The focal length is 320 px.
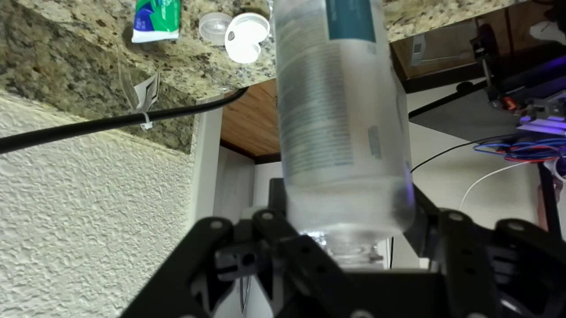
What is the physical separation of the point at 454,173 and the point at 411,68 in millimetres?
668

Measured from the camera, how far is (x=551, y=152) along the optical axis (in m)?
0.82

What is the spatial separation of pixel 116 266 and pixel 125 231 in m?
0.04

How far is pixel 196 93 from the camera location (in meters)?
0.41

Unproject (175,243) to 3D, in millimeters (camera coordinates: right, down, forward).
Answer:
(-128, 99, 388)

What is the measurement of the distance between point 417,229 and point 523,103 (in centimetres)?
63.3

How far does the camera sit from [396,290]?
8.8cm

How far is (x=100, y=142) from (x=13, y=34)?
11.1 cm

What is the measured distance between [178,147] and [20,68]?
0.16m

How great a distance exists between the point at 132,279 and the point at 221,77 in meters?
0.24

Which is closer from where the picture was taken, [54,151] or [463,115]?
[54,151]

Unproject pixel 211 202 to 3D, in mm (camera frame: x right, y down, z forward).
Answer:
(-96, 56, 434)

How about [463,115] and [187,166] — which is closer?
[187,166]

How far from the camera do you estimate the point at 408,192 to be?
0.14 m

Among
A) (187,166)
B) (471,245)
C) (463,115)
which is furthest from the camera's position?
(463,115)

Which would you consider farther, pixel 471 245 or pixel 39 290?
pixel 39 290

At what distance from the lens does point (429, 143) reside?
6.289ft

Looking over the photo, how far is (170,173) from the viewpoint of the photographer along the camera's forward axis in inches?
15.45

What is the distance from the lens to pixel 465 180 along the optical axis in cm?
175.2

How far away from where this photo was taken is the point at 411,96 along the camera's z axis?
2.04 metres

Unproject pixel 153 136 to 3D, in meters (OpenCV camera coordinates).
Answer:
(-0.143, -0.026, 0.358)

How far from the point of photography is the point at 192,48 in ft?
1.04

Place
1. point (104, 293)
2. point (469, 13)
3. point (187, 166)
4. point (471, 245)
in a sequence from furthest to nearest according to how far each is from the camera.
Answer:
1. point (187, 166)
2. point (104, 293)
3. point (469, 13)
4. point (471, 245)
